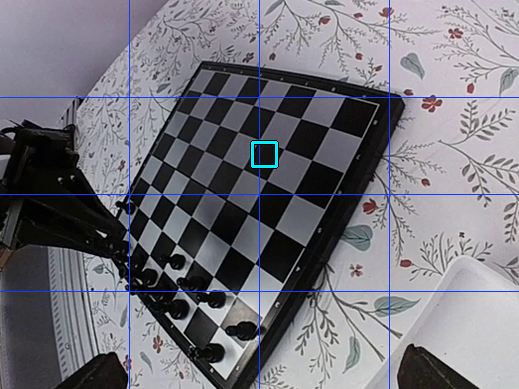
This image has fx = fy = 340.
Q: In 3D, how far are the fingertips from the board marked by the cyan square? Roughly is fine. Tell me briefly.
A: Roughly 23cm.
